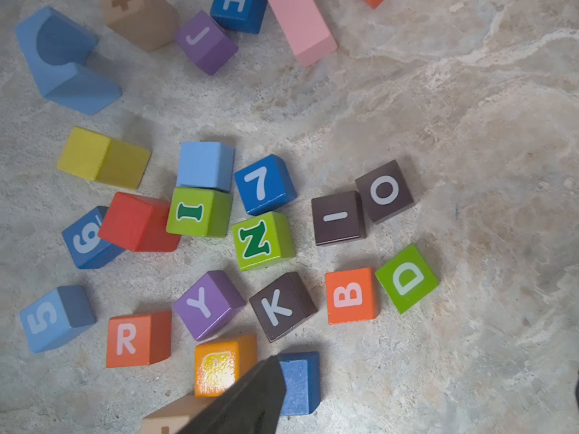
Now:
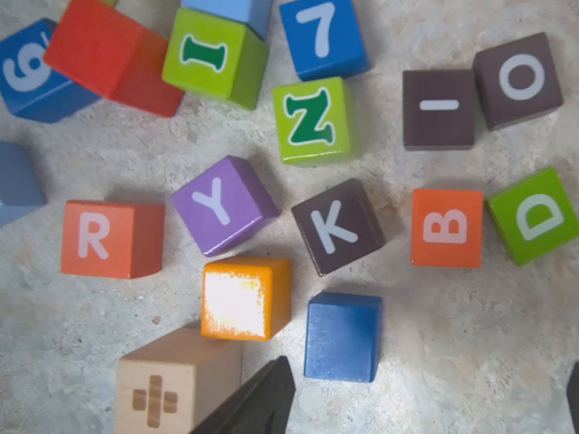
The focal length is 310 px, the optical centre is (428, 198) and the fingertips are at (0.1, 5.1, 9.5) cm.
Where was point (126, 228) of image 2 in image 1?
[146, 330]
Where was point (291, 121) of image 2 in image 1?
[244, 244]
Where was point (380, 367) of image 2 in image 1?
[322, 404]
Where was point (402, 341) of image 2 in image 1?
[336, 382]
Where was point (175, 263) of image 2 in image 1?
[179, 349]
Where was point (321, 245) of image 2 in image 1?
[269, 321]
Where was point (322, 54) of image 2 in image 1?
[261, 198]
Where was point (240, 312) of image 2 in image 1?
[219, 376]
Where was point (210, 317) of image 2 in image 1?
[200, 382]
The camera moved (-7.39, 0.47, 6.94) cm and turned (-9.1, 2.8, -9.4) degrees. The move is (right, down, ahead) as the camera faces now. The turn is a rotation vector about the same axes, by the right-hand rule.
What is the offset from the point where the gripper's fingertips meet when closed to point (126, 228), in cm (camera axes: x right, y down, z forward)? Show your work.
Match in image 1: (146, 330)
Lens distortion: small, but non-square pixels can throw off triangulation
Depth ≈ 13.2 cm
Right of the camera ≈ -12.9 cm
Down from the camera ≈ 1.1 cm
From the fingertips = (right, down, depth) - fingertips = (-12.9, 1.1, 13.2) - (0.1, 5.1, 9.5) = (-13.0, -4.0, 3.7) cm
Would the fingertips close on that exact spot? no
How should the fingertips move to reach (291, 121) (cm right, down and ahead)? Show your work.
Match in image 1: (244, 244)
Lens distortion: small
Corrected for the turn = (244, 244) rotated by (9.1, -2.8, 9.4) degrees = (222, 163)
Shift in x = 222 - 291 = -69 px
Pixels from centre = 222 - 428 = -206 px
Depth = (focal length × move right - pixels from centre × move ahead) / shift = (310 × (-7.39) - (-206) × 6.94) / (-69) = (-2290.9 - (-1429.64)) / (-69) = -861.26 / (-69) = 12.5 cm
Right of the camera ≈ -5.5 cm
Down from the camera ≈ -2.9 cm
From the fingertips = (right, down, depth) - fingertips = (-5.5, -2.9, 12.5) - (0.1, 5.1, 9.5) = (-5.6, -8.0, 3.0) cm
Would the fingertips close on that exact spot? no
